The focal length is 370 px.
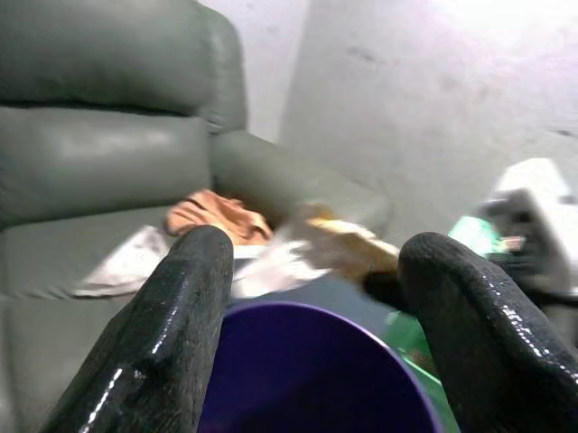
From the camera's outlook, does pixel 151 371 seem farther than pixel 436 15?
No

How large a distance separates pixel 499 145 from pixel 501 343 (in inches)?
42.59

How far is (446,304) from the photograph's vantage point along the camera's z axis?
0.079 m

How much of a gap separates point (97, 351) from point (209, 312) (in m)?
0.023

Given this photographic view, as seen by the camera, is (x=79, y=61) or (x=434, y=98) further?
(x=434, y=98)

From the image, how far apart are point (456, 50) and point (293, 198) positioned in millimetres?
656

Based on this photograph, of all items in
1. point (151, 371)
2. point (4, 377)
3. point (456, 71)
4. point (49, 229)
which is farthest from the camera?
point (456, 71)

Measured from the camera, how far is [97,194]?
2.832ft

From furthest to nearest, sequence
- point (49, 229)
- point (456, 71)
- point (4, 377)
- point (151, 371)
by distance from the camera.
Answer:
point (456, 71)
point (49, 229)
point (4, 377)
point (151, 371)

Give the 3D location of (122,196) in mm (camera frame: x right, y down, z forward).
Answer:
(-416, -47, 893)

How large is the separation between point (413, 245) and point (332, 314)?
0.385 m

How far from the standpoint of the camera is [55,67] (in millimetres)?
817

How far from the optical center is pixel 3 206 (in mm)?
808

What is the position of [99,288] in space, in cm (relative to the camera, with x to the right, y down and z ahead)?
(-35.1, 13.3, 66.4)

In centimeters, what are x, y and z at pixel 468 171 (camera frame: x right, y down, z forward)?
(50.7, -12.6, 105.5)

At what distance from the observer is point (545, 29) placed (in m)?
0.889

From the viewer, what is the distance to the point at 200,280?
0.236 feet

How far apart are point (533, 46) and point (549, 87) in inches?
4.44

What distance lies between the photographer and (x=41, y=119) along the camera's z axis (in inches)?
32.75

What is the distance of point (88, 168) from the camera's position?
85.1 cm

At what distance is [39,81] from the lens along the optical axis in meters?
0.817

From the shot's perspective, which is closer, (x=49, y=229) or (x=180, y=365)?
(x=180, y=365)

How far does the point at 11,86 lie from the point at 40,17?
0.163 m
